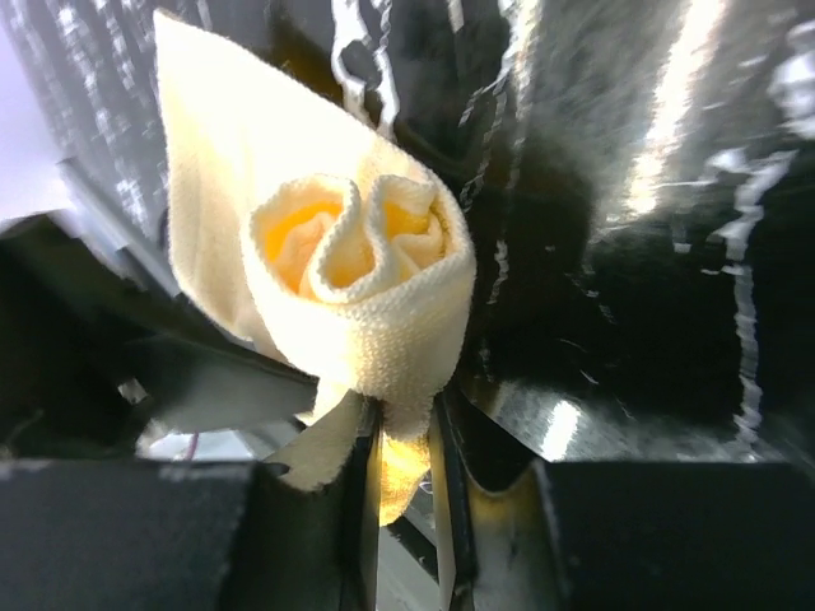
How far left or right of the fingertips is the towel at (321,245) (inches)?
0.7 in left or so.
